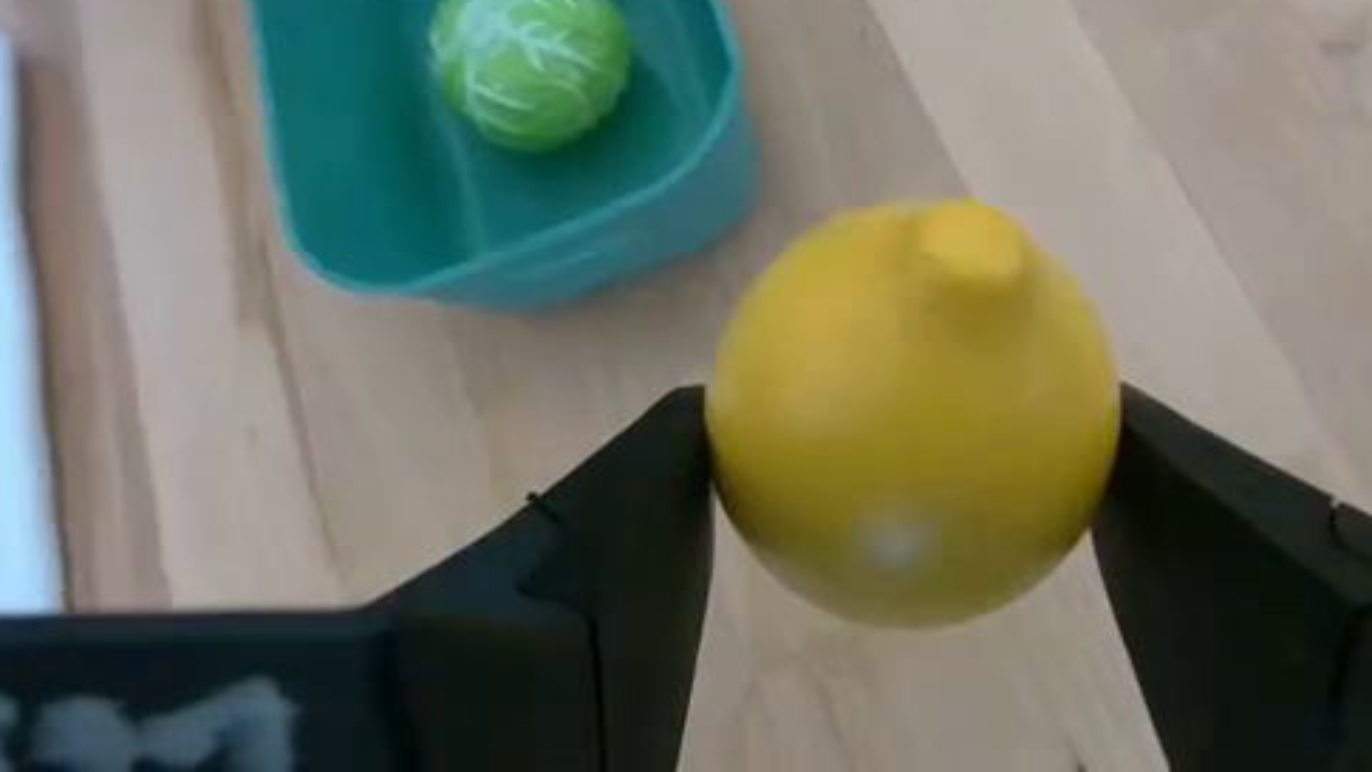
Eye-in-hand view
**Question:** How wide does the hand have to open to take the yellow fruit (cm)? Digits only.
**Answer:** 4.1

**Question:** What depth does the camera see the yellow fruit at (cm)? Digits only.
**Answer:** 8.1

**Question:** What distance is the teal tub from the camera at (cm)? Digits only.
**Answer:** 24.7

